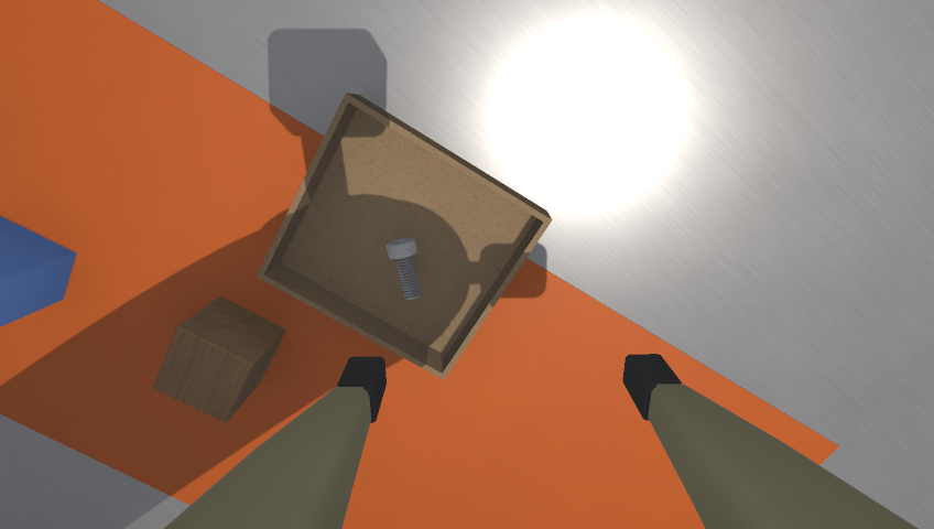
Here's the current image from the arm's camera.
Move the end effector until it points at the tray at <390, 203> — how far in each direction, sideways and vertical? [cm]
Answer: left by 5.1 centimeters; up by 1.9 centimeters
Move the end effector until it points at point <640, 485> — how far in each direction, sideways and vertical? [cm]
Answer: right by 10.0 centimeters; down by 16.1 centimeters
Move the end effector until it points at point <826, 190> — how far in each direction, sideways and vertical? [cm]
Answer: right by 17.4 centimeters; up by 2.8 centimeters
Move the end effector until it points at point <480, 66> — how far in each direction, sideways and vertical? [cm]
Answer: left by 0.4 centimeters; up by 8.7 centimeters
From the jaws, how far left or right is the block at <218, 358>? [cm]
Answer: left by 13.7 centimeters
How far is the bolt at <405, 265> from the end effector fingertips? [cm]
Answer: 12.8 centimeters
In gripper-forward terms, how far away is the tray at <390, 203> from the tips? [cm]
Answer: 13.3 centimeters
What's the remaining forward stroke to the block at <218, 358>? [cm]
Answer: 9.7 centimeters
